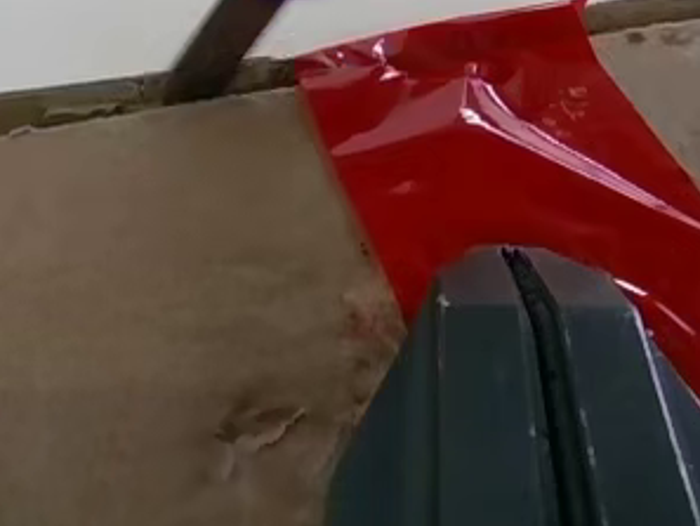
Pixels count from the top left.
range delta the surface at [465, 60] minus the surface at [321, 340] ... 3.1 centimeters
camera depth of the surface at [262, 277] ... 11.2 centimeters
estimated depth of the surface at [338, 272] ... 11.1 centimeters
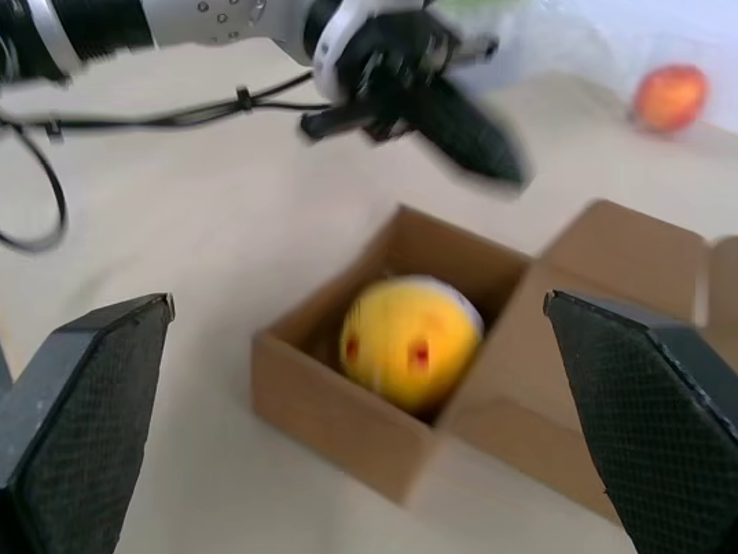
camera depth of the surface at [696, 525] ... 6.5 centimeters
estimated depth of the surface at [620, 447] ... 8.0 centimeters
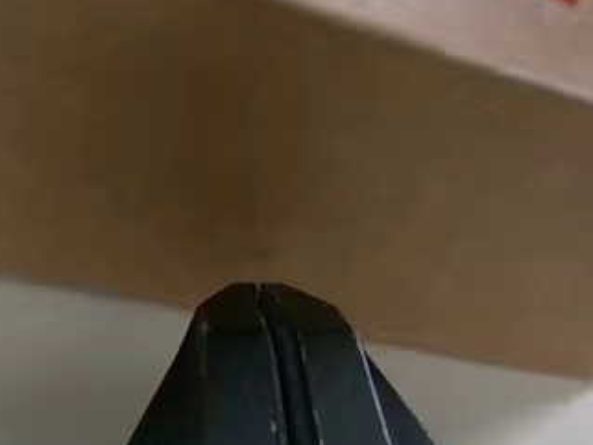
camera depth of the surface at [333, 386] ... 6.8 centimeters
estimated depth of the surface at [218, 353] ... 7.1 centimeters
